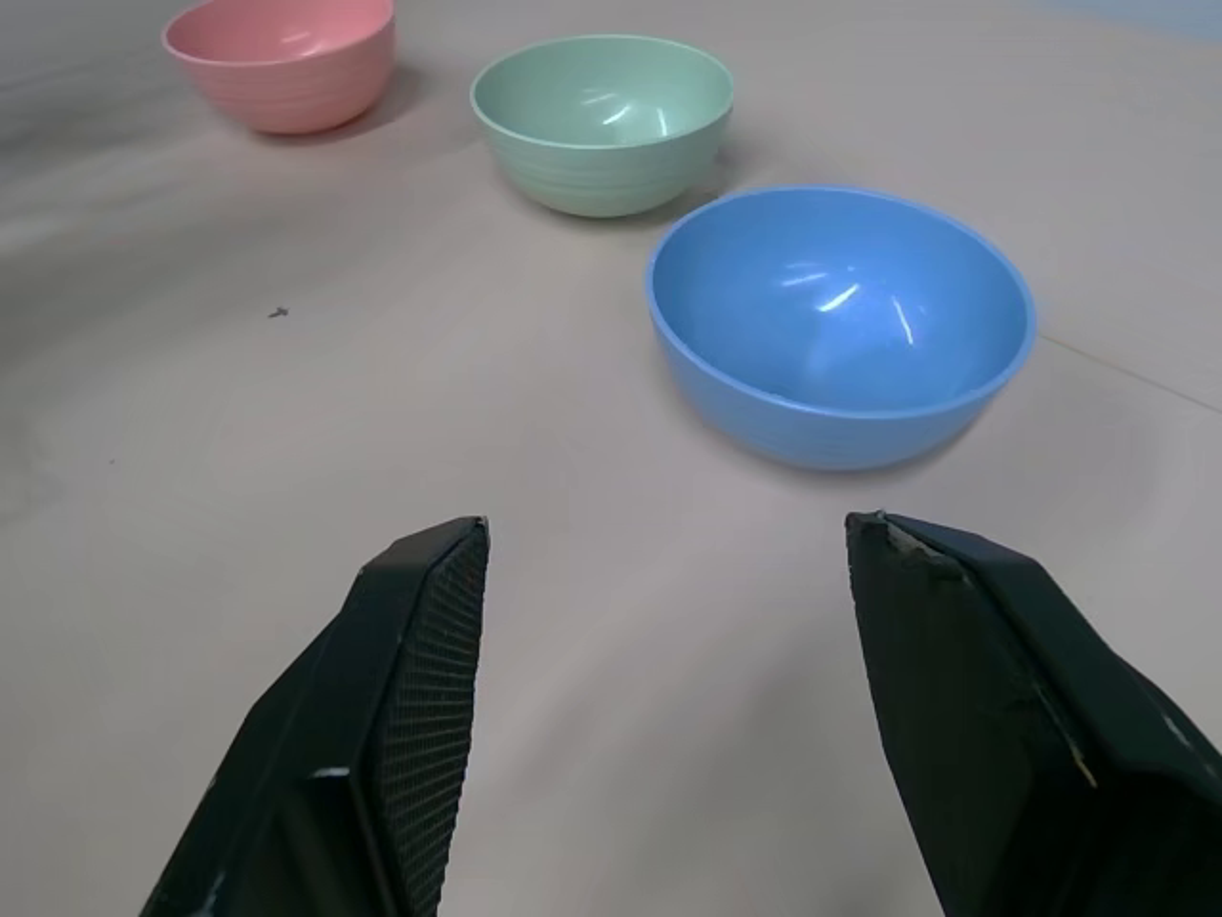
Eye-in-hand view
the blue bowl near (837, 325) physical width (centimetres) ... 11.6
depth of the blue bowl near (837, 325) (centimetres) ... 29.8
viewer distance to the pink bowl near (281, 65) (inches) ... 15.1
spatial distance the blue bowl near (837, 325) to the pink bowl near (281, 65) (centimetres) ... 31.0
